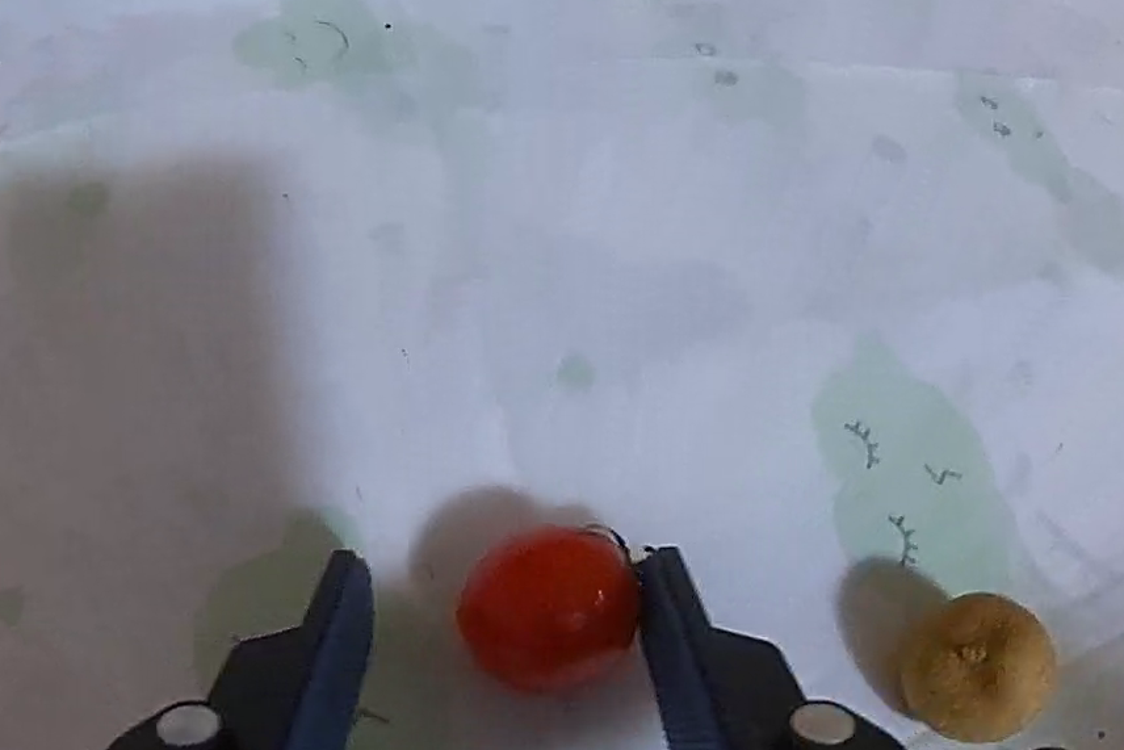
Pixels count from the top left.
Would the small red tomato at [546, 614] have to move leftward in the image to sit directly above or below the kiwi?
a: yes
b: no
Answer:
b
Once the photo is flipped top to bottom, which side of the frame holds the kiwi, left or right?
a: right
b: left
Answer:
a
